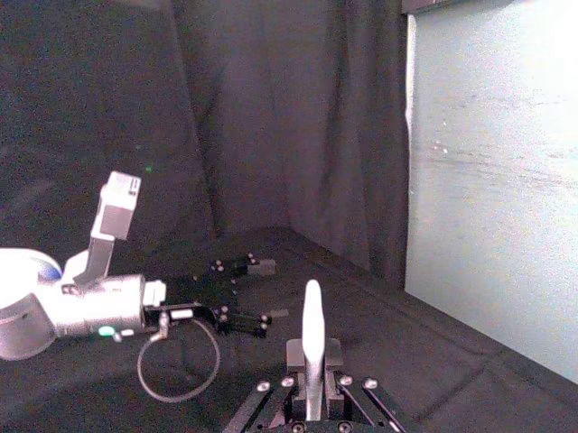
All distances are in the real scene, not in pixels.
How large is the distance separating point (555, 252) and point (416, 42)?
526 millimetres

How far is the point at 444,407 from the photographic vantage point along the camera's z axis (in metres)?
0.372

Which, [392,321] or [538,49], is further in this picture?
[538,49]

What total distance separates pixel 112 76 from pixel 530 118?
0.780m

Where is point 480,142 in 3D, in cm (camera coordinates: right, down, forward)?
(39.7, -15.3, 72.8)

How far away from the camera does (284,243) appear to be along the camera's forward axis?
2.698 feet

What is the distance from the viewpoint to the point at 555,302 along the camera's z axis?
671mm

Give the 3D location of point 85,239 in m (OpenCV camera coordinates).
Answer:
(-0.434, 0.048, 0.756)

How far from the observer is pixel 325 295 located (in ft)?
1.949

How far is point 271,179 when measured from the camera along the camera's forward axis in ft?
2.890

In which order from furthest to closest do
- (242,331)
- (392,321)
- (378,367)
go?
(392,321) > (378,367) > (242,331)

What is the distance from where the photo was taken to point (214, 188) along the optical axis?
0.840 meters

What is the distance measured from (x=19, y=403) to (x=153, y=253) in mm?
424

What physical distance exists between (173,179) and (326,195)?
37.6 cm

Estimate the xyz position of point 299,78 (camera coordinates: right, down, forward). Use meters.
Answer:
(0.025, -0.316, 0.809)

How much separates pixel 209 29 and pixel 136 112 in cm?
22.5

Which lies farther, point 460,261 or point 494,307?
point 460,261

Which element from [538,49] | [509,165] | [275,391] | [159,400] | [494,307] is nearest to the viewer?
[275,391]

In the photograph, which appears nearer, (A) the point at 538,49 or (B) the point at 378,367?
(B) the point at 378,367

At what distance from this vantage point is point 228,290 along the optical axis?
0.397 meters

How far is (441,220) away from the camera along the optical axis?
0.852 meters

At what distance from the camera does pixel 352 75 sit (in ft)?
2.701

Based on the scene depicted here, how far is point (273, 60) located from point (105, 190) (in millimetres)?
603
